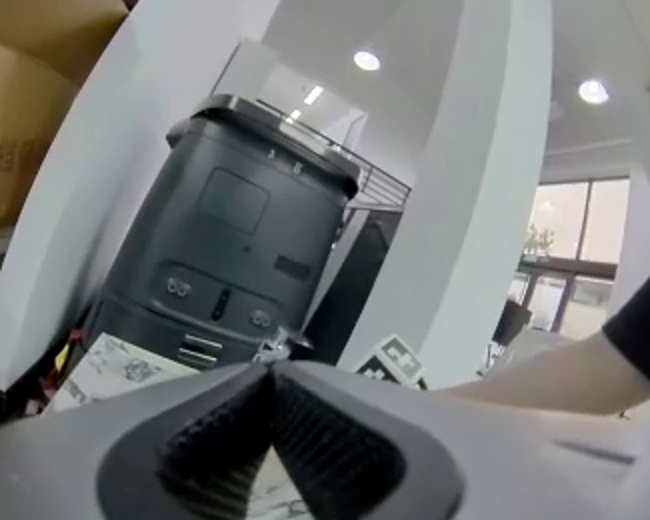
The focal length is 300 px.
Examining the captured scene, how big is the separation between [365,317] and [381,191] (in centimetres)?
553.8

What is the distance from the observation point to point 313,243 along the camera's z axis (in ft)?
2.670

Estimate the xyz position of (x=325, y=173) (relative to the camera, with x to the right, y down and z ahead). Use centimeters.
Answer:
(0.4, -23.2, 79.0)

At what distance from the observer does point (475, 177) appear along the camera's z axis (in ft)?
2.064

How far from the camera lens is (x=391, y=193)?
613.4cm

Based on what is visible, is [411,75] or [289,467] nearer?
[289,467]

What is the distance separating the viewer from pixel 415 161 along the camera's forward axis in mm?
6082

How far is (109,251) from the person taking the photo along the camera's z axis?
93.7 cm

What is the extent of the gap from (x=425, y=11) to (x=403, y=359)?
5018 mm

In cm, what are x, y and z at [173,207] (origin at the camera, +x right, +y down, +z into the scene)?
(-35.2, -12.0, 63.4)

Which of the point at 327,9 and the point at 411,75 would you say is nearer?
the point at 327,9

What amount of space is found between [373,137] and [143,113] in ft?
18.892

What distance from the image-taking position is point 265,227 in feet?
2.400

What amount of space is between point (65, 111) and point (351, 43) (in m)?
5.149

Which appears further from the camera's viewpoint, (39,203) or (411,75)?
(411,75)

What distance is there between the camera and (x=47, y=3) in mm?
258

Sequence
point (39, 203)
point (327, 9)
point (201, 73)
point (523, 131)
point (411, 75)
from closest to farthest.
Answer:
point (39, 203)
point (523, 131)
point (201, 73)
point (327, 9)
point (411, 75)

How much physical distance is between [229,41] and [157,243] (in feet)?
4.182

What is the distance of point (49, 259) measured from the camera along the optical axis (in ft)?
1.605

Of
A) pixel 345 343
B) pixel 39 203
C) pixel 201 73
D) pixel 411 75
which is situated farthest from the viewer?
pixel 411 75

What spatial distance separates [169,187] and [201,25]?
598mm

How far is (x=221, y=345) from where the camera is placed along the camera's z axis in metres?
0.720

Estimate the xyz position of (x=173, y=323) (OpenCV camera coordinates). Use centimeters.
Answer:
(-35.3, 15.9, 65.6)
